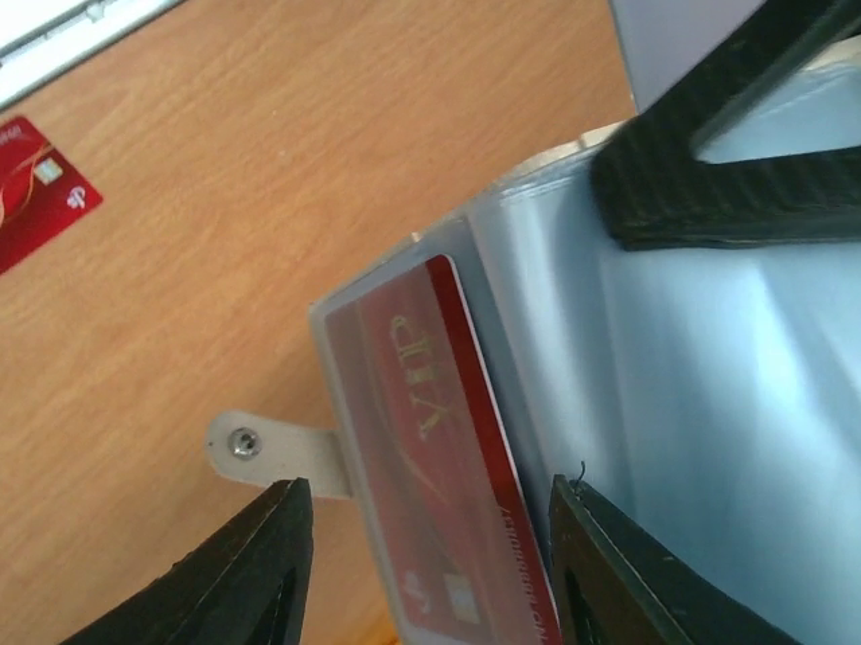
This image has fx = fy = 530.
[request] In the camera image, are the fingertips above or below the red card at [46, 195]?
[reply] Below.
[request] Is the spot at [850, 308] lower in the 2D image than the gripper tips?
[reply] No.
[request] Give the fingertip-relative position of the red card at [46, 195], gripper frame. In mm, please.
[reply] Left 203 mm, then up 10 mm, then forward 204 mm.
